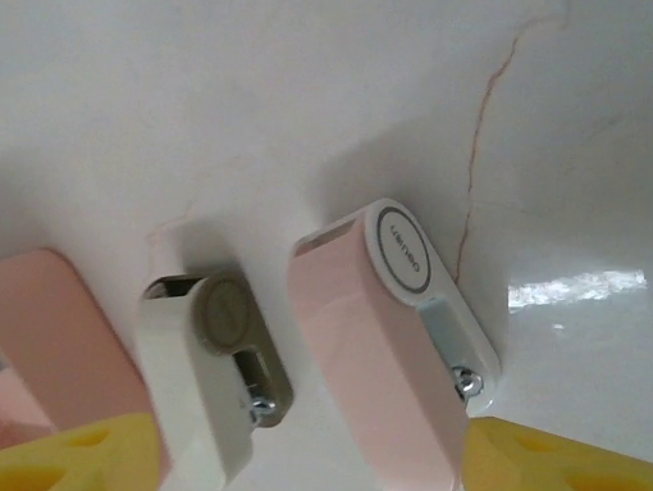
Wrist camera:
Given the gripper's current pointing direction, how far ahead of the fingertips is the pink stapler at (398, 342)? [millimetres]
19 mm

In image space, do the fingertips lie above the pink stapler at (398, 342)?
No

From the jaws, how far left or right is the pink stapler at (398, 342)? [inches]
Right 0.7 in

